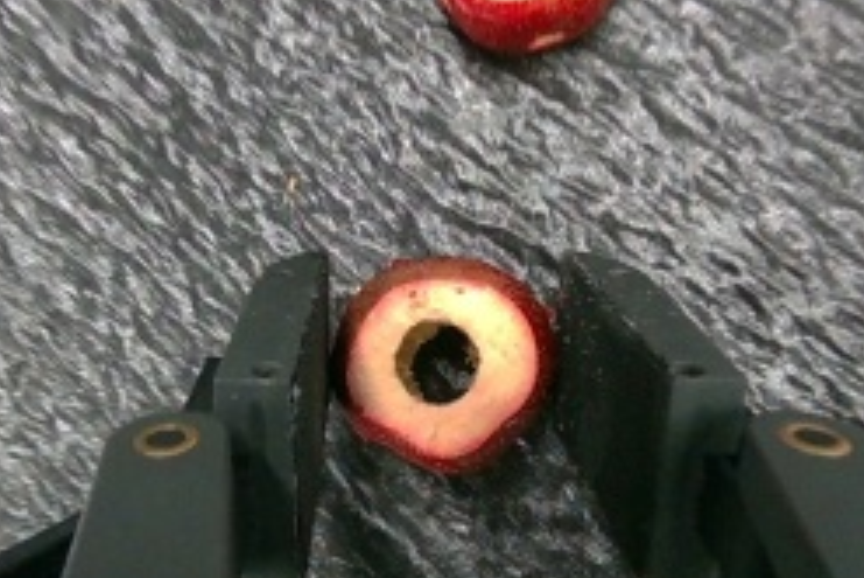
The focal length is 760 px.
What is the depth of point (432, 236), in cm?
12.5
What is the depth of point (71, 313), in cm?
13.1
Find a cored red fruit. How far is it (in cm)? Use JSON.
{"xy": [445, 352], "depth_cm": 9.7}
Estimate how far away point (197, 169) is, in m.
0.133
